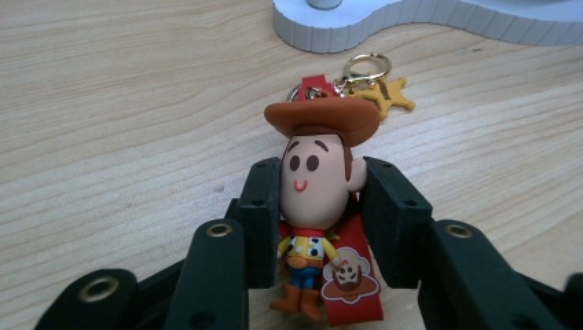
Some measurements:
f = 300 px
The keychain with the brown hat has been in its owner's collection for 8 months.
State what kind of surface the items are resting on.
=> A light wood-grain surface
Check which of the point at x=367, y=66 and the red strap at x=351, y=274 is farther from the camera.
=> The point at x=367, y=66
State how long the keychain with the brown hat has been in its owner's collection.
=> 8 months
What's the spatial distance between the red strap at x=351, y=274 and the point at x=367, y=66?
=> 7.2 inches
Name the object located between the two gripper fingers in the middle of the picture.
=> It is a keychain of a cartoon cowboy figure.
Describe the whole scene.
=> A dark two-fingered gripper is positioned around a cowboy figure keychain with a brown hat, lying on a pale wood-grain surface. The keychain has a red strap, a metal ring and a yellow star charm. Part of a white object with a ridged, curved edge is visible at the top right.
Report the depth value at point x=83, y=267.
=> 5.8 inches
Is the distance from the camera to the cowboy figure keychain at x=316, y=180 greater than the distance to the star charm at x=389, y=96? (Y/N)
=> N
